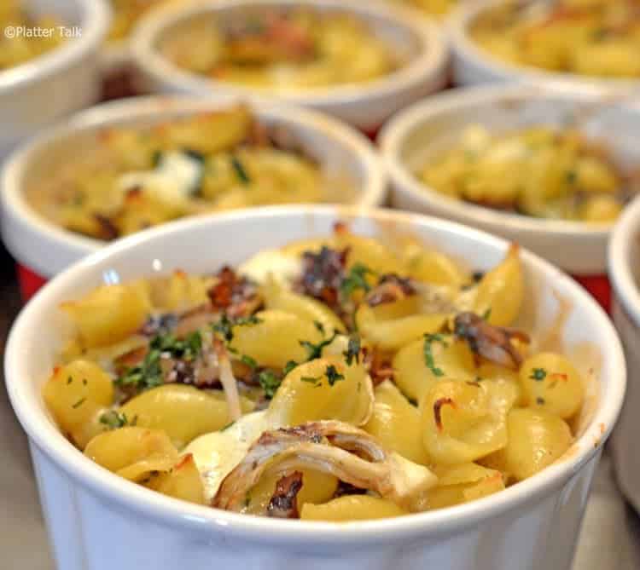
depth difference (the surface at (x=218, y=256) farther than the melted cheese @ (x=225, y=449))	5.1 centimetres
deeper object, the golden brown pasta @ (x=316, y=382) vs the surface at (x=401, y=220)	the surface at (x=401, y=220)
the crispy browned topping @ (x=490, y=339) to the melted cheese @ (x=225, y=449) dist	4.8 centimetres
depth reading for the surface at (x=114, y=377)	26.8 centimetres
point-to-point distance the surface at (x=114, y=377)–the golden brown pasta @ (x=316, y=382)	4.0 centimetres
Euclidean the surface at (x=401, y=220)–the surface at (x=218, y=256)	3.3 centimetres
